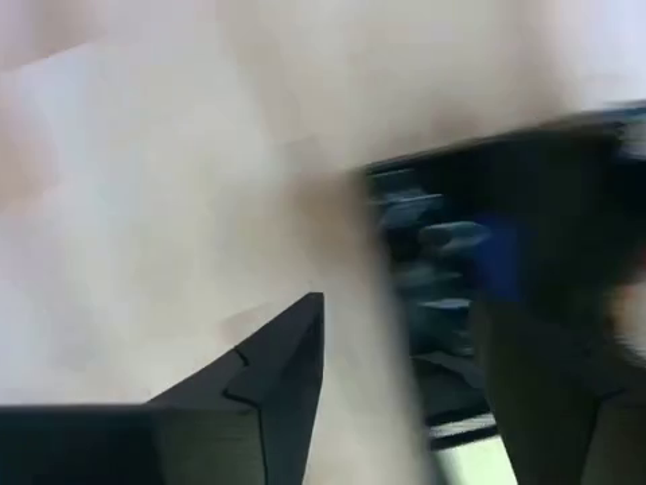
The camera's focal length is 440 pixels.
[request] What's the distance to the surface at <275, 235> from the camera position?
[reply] 8 inches
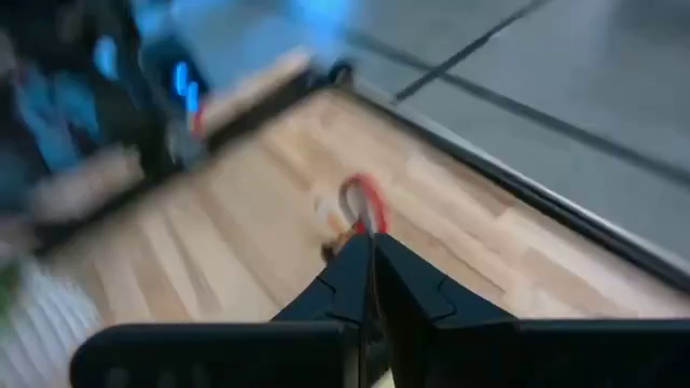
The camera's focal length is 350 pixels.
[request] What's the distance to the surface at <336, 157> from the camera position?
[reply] 23 inches
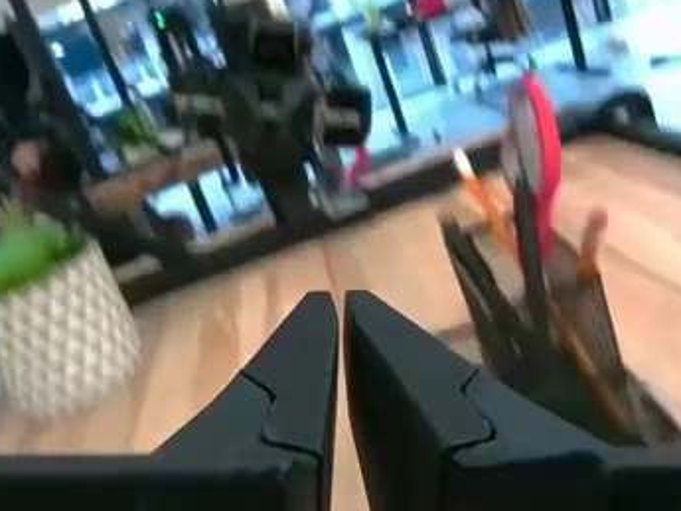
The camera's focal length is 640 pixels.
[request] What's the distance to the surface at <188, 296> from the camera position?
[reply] 29 inches
